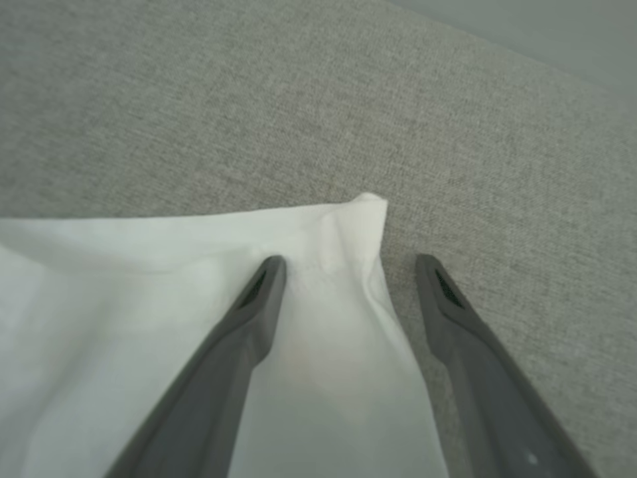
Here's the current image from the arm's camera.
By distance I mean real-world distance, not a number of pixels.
- the spot at x=367, y=158 / the spot at x=406, y=242 distance: 3.4 centimetres
- the spot at x=367, y=158 range from camera: 12.0 centimetres
- depth at the spot at x=406, y=242: 11.1 centimetres
- the spot at x=89, y=127 distance from lens: 12.0 centimetres
